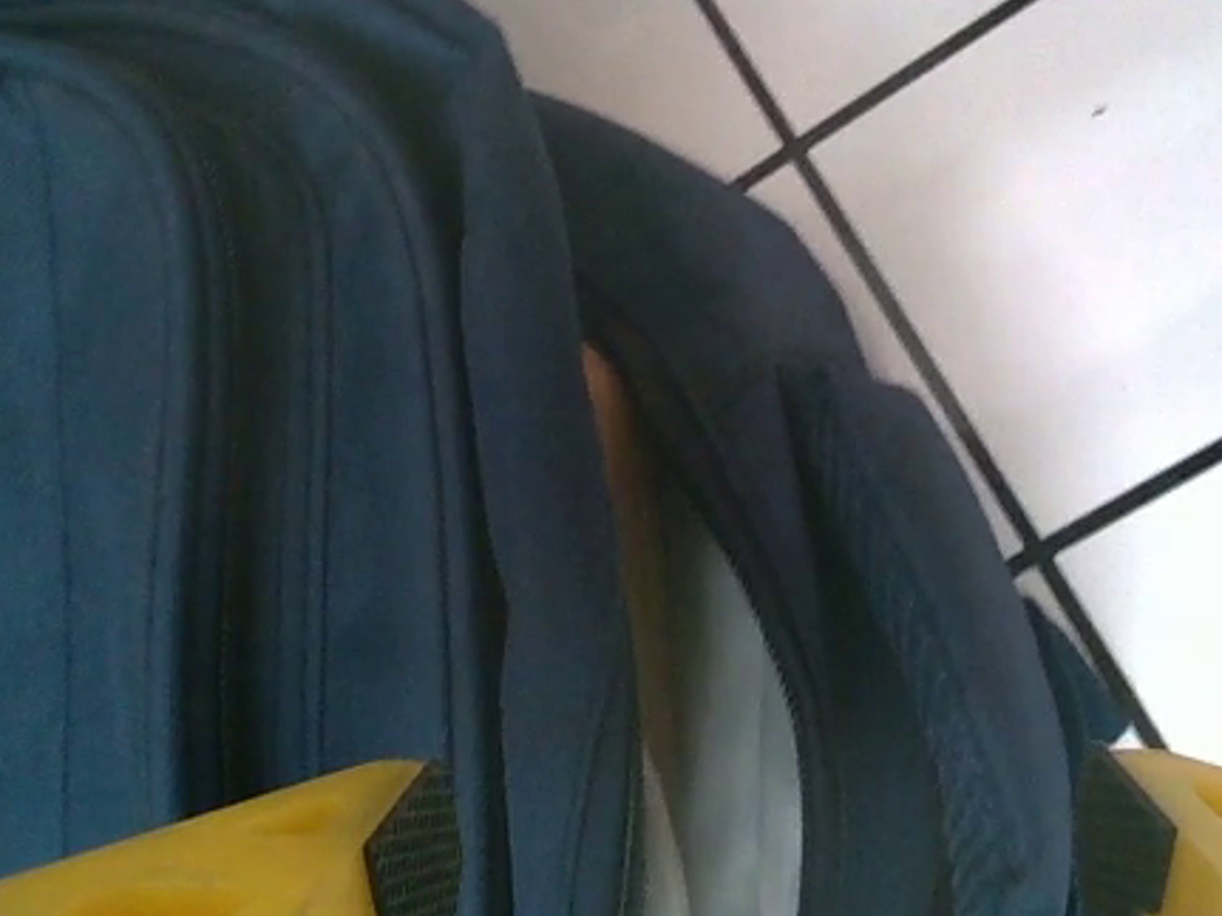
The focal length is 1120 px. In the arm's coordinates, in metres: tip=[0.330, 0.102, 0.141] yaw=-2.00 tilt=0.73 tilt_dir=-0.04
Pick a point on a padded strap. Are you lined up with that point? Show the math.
Padded strap: pixel (954, 648)
Spot straight below the gripper: (915, 742)
Offset right in the picture ≈ 0.005 m
Offset up in the picture ≈ 0.012 m
Picture right, in the arm's axes = (cos(yaw), sin(yaw)) = (cos(-2.00), sin(-2.00)) = (-0.416, -0.909)
Picture up, in the arm's axes = (-sin(yaw), cos(yaw)) = (0.909, -0.416)
Move = offset right * picture right + offset up * picture up = 0.005 * (-0.416, -0.909) + 0.012 * (0.909, -0.416) = (0.009, -0.010) m
Goal = tip + move = (0.330, 0.102) + (0.009, -0.010) = (0.339, 0.092) m
Distance to move = sqrt(0.009^2 + (-0.010)^2) = 0.013 m
Lined up (within 0.02 m)? 0.013 < 0.02, so yes
